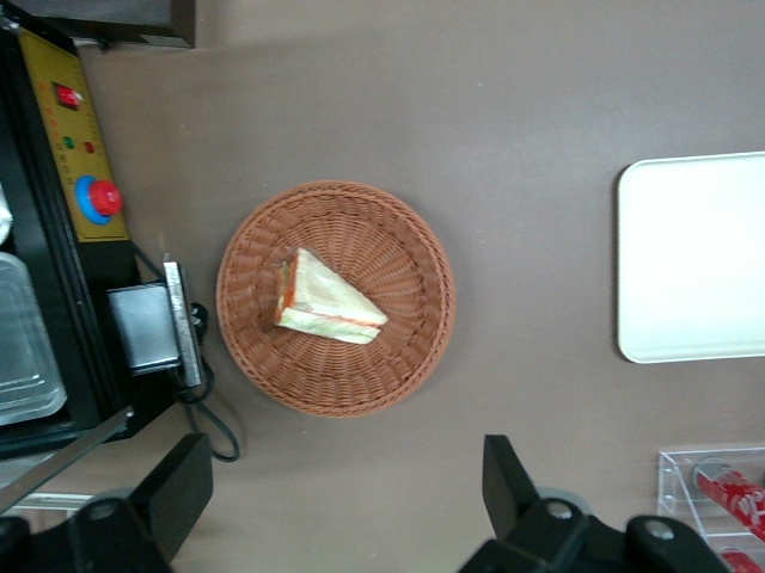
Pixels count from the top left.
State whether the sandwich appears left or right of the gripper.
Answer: Left
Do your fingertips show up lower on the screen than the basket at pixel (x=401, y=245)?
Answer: Yes
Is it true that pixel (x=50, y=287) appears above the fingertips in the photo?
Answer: Yes
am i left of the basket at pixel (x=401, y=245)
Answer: Yes
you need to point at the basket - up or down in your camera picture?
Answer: Up
